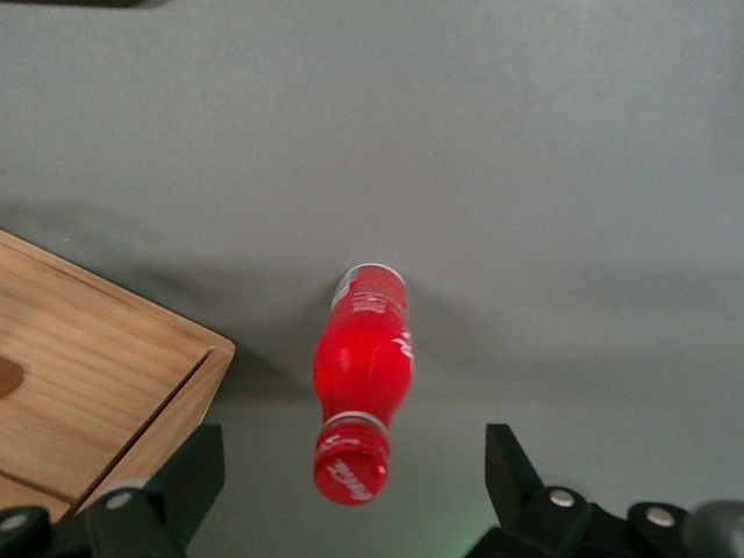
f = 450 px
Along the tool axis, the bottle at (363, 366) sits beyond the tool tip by 52 mm.
